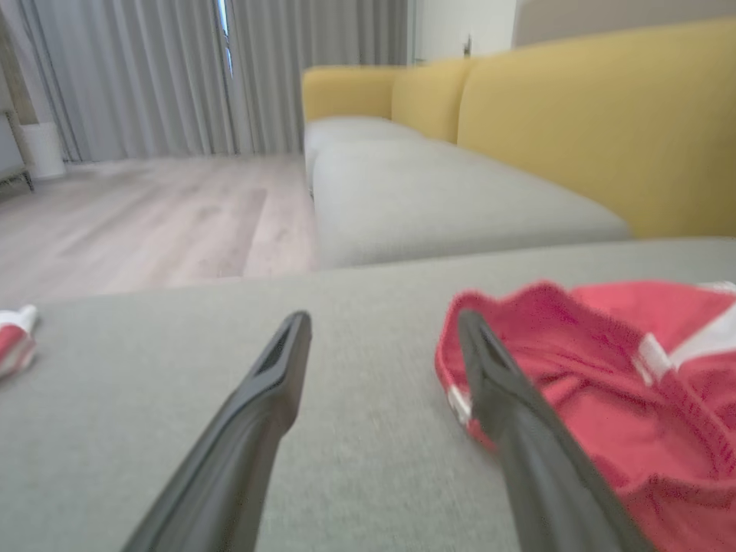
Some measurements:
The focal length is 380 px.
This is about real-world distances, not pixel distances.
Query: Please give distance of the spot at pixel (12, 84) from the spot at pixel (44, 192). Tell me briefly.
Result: Roughly 77.9 centimeters.
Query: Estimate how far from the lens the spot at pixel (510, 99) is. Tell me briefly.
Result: The depth is 116.8 centimeters.
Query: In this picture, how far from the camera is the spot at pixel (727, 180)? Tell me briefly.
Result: Its depth is about 59.0 centimeters.
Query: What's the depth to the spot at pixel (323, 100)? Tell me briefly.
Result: The spot at pixel (323, 100) sits about 264.2 centimeters away.
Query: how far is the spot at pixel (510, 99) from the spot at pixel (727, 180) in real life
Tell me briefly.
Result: 71.5 centimeters
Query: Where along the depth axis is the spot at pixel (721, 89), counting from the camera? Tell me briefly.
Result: 56.2 centimeters or so.
